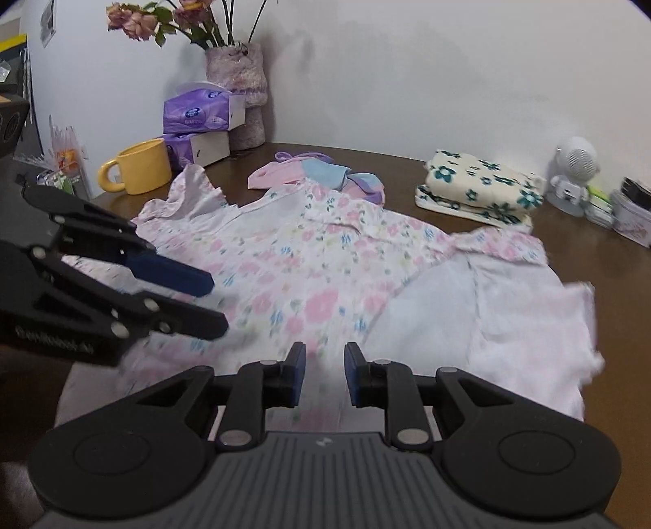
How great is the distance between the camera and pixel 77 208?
0.452 ft

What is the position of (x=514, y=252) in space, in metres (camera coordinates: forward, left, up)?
(0.267, -0.193, 0.024)

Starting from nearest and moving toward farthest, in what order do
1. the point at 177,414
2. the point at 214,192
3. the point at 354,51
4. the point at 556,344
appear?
the point at 177,414, the point at 556,344, the point at 214,192, the point at 354,51

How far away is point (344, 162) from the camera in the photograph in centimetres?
51.4

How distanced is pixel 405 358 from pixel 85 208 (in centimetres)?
23.1

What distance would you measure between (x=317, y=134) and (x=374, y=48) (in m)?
0.23

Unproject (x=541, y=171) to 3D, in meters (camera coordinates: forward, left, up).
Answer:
(0.442, -0.406, 0.196)

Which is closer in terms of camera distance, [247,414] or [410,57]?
[247,414]

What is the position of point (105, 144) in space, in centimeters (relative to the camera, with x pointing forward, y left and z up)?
(103.1, 101.1, 60.3)

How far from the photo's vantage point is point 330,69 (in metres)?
0.52

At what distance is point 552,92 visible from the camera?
34.9cm

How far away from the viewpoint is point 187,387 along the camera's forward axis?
76mm

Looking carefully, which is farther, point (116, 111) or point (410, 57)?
point (116, 111)

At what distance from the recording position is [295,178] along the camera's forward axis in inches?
15.11

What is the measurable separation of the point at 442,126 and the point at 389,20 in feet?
0.77

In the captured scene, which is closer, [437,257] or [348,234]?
[437,257]

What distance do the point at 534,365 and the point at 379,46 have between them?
0.58 meters

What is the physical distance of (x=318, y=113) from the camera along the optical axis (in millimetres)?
593

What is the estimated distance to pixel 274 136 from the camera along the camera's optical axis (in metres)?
0.67

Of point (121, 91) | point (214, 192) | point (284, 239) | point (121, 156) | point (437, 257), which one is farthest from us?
point (121, 91)

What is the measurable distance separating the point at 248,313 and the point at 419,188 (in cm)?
27.7

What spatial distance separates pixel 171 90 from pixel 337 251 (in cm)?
84.0

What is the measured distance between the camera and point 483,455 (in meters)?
0.04
